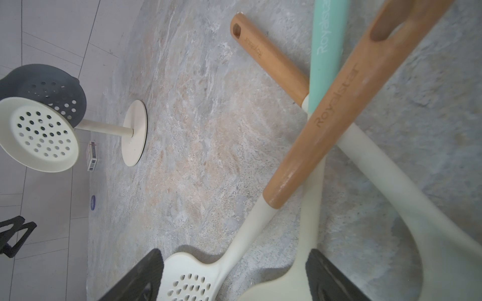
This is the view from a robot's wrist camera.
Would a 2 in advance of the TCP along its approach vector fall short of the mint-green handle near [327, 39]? yes
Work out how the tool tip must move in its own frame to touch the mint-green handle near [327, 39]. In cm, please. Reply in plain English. The TCP reaches the mint-green handle near [327, 39] after a tool-frame translation of 6.0 cm right, 10.4 cm up and 6.8 cm forward.
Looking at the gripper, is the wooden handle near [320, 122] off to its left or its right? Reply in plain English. Relative to the end effector, the wooden handle near [320, 122] falls on the right.
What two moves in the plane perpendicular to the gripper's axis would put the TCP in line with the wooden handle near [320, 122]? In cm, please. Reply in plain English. To center the wooden handle near [320, 122] on the tool axis, the gripper moves 4.8 cm right and 6.3 cm up.
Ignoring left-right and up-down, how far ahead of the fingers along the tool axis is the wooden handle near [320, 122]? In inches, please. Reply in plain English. Counting only the direction the gripper points, the wooden handle near [320, 122] is ahead of the jaw tips by 1.2 in.
